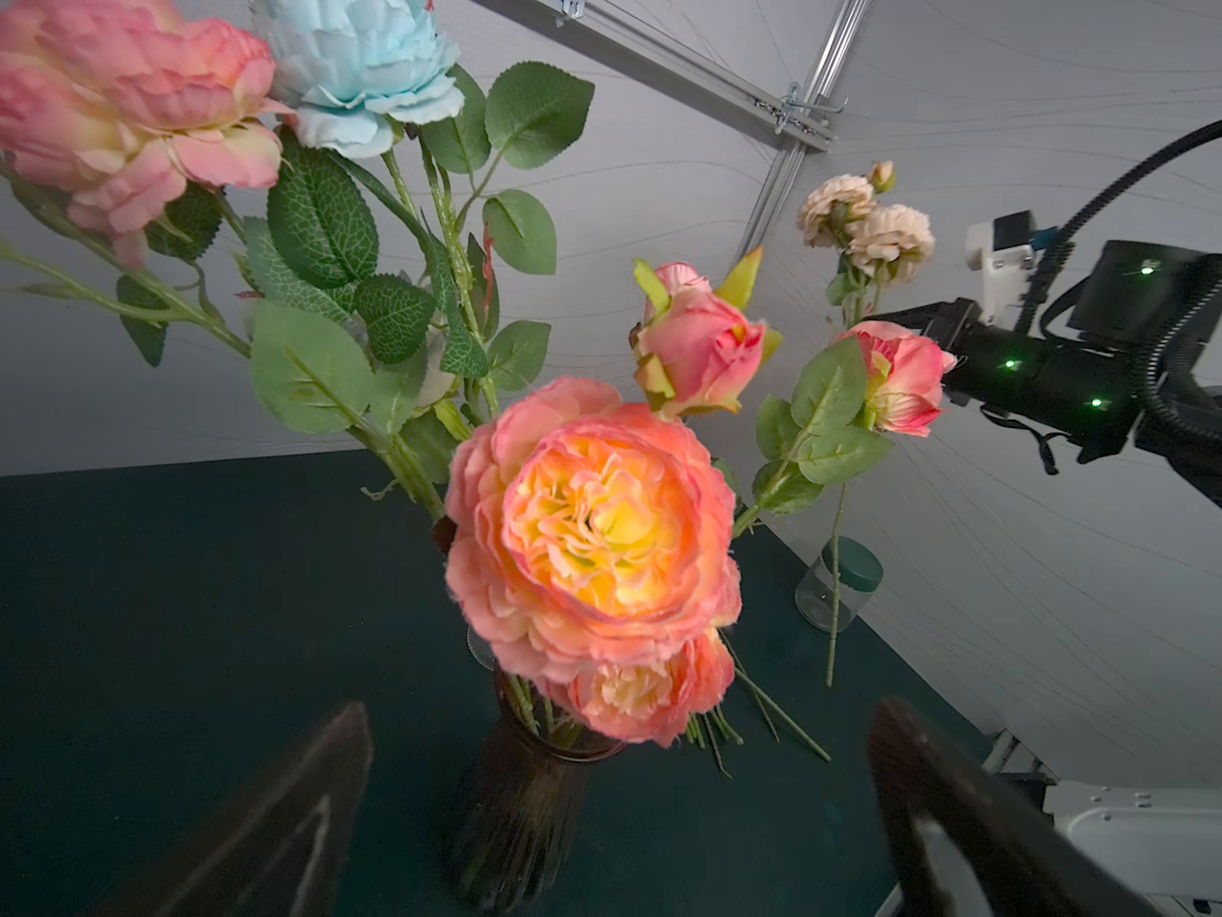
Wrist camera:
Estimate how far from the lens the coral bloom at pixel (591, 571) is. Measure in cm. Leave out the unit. 12.5
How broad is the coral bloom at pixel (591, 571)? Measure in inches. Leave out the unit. 3.0
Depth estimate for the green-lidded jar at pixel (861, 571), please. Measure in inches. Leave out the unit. 27.8
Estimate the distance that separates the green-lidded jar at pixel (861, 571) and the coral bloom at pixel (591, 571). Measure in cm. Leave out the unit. 68.8
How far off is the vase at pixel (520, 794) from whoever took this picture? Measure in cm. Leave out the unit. 32.7
